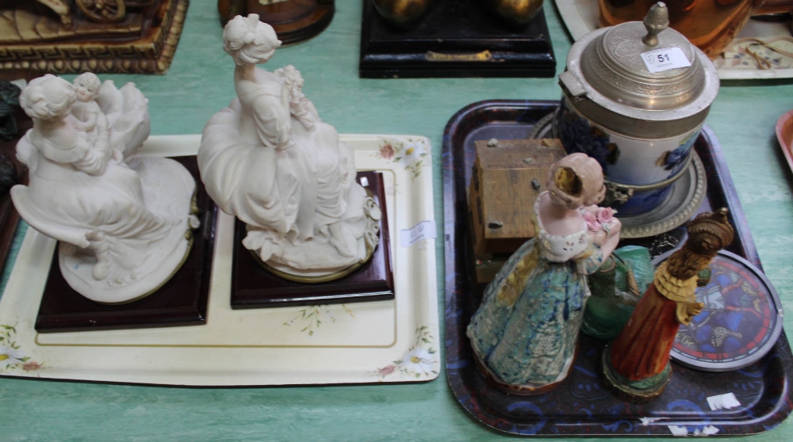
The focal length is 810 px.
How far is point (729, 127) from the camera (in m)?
0.972
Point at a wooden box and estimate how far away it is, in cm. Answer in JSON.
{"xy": [508, 191], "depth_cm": 76.0}
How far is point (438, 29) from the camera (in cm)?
101.7
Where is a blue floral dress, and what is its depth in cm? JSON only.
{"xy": [535, 309], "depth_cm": 63.6}
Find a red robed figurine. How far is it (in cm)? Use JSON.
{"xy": [663, 313], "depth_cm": 64.9}
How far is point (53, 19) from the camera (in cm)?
102.5
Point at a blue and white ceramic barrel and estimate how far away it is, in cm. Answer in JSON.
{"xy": [628, 159], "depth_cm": 77.7}
